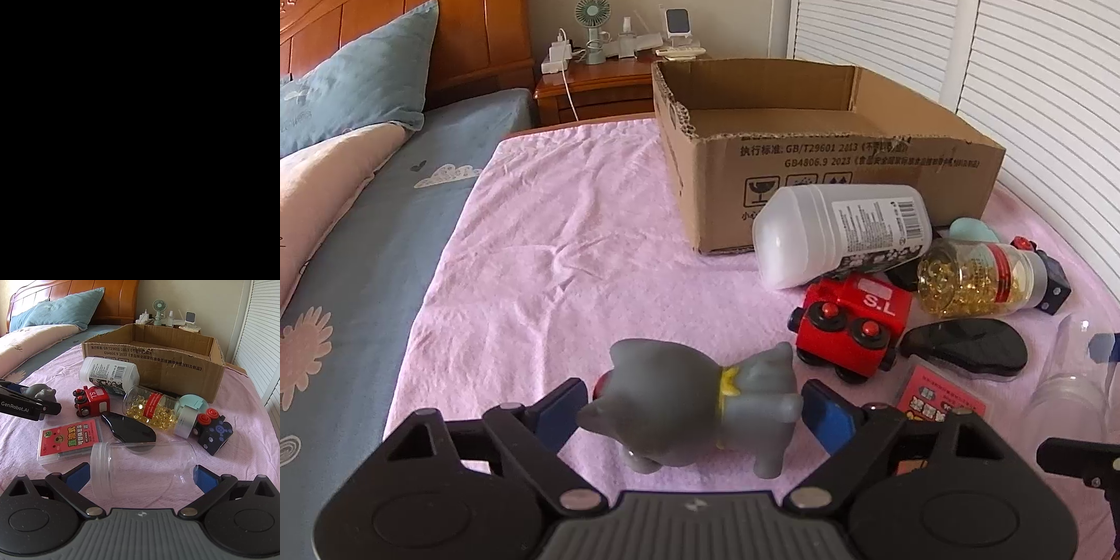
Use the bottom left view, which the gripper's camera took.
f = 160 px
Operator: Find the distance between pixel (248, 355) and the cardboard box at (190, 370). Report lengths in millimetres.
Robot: About 918 mm.
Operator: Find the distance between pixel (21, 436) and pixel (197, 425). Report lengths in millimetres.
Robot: About 252 mm.
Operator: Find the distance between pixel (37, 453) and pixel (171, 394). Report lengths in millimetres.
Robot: About 219 mm.
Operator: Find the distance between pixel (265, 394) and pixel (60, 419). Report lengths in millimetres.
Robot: About 717 mm.
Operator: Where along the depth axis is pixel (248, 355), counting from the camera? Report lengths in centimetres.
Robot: About 80.1 cm.
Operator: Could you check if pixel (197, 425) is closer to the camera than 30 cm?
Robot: Yes.
